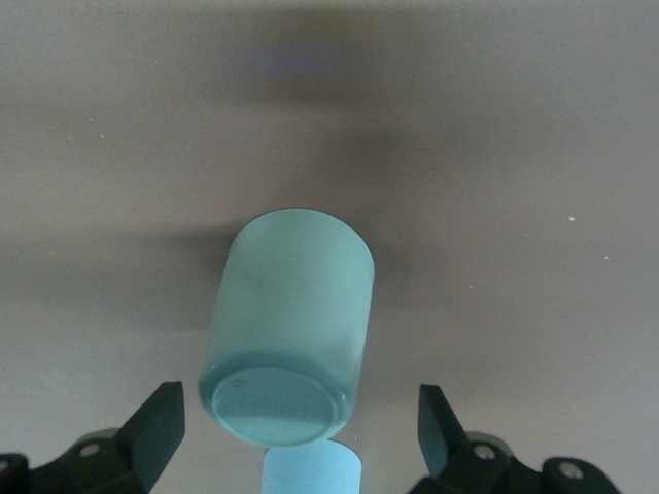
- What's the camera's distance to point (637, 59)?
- 15.0 cm
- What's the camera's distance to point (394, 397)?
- 25.8 cm
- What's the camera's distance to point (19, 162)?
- 18.0 cm
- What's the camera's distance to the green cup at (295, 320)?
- 13.6 cm
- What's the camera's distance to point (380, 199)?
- 18.4 cm
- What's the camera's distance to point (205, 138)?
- 17.2 cm
